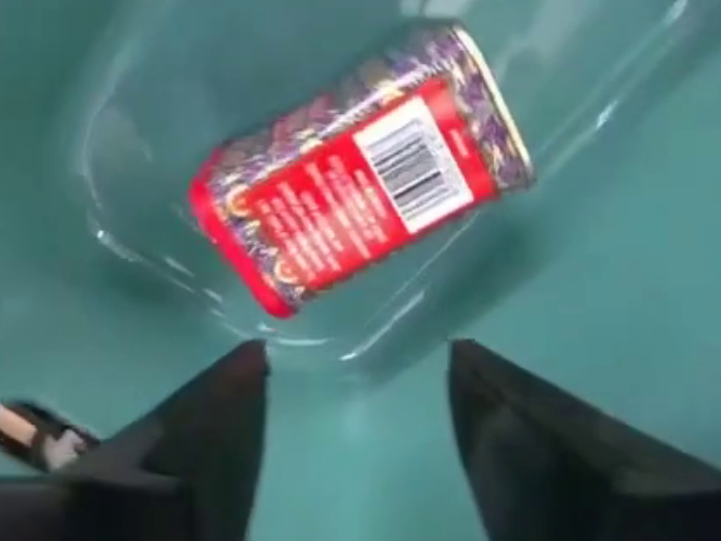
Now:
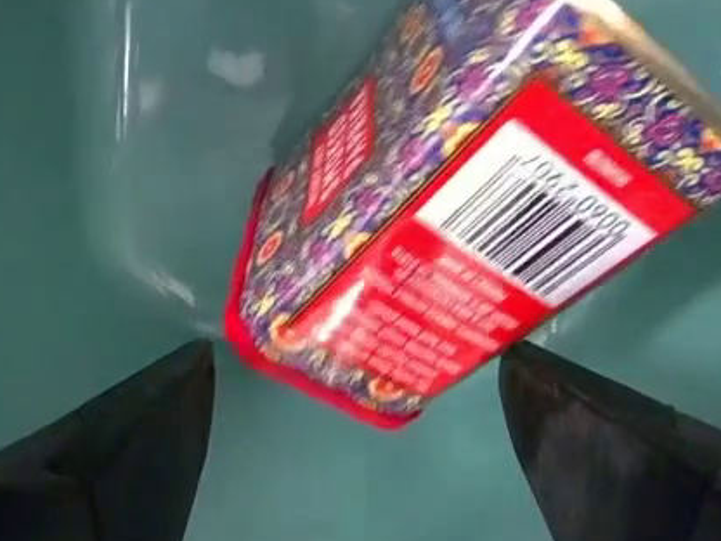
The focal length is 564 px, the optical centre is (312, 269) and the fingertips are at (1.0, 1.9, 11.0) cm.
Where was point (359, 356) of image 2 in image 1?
[280, 234]
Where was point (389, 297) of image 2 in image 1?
[317, 190]
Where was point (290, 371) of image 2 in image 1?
[228, 233]
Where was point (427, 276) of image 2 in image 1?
[345, 182]
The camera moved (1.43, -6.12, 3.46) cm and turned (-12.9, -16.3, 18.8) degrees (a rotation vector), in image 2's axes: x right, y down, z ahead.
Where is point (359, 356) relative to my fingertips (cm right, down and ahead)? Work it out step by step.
Match in image 1: (280, 234)
Lens distortion: small
Without the rotation = (280, 234) rotated by (12.9, 16.3, -18.8) degrees = (410, 88)
Parallax in y = 88 - 356 = -268 px
Pixels from centre = 88 - 269 = -181 px
Depth = (focal length * move down - pixels from centre * move ahead) / parallax = (564 * (-6.12) - (-181) * 3.46) / (-268) = (-3451.68 - (-626.26)) / (-268) = -2825.42 / (-268) = 10.5 cm
Right of the camera = (x - centre x) * depth / focal length = (359 - 312) * 10.5 / 564 = 0.9 cm
Down from the camera = (y - centre y) * depth / focal length = (356 - 269) * 10.5 / 564 = 1.6 cm
From the fingertips = (right, down, depth) - fingertips = (0.9, 1.6, 10.5) - (1.0, 1.9, 11.0) = (-0.1, -0.3, -0.5) cm
Between the fingers? yes
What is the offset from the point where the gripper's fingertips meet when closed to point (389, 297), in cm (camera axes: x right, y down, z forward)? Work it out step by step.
Match in image 1: (317, 190)
Lens distortion: small
Without the rotation = (317, 190) rotated by (12.9, 16.3, -18.8) degrees = (434, 25)
Parallax in y = 25 - 297 = -272 px
Pixels from centre = 25 - 269 = -244 px
Depth = (focal length * move down - pixels from centre * move ahead) / parallax = (564 * (-6.12) - (-244) * 3.46) / (-272) = (-3451.68 - (-844.24)) / (-272) = -2607.44 / (-272) = 9.6 cm
Right of the camera = (x - centre x) * depth / focal length = (389 - 312) * 9.6 / 564 = 1.3 cm
Down from the camera = (y - centre y) * depth / focal length = (297 - 269) * 9.6 / 564 = 0.5 cm
From the fingertips = (right, down, depth) - fingertips = (1.3, 0.5, 9.6) - (1.0, 1.9, 11.0) = (0.3, -1.4, -1.4) cm
Between the fingers? no
